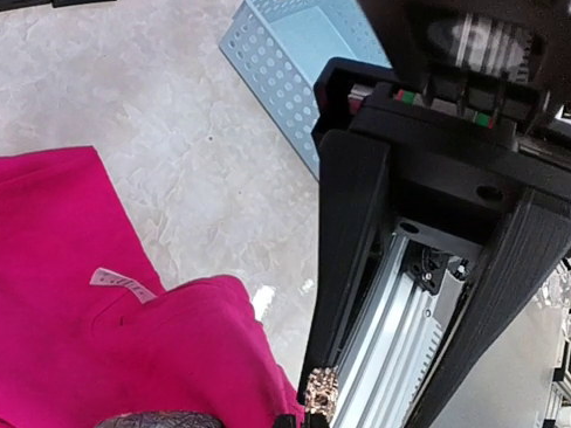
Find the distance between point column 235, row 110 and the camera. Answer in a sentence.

The depth of point column 235, row 110 is 16.1in.

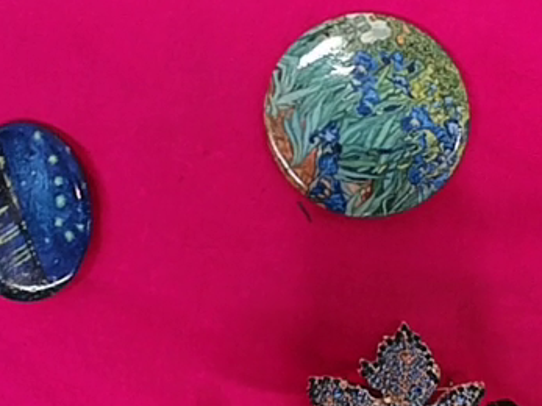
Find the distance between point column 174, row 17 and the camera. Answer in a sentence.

The depth of point column 174, row 17 is 4.7in.

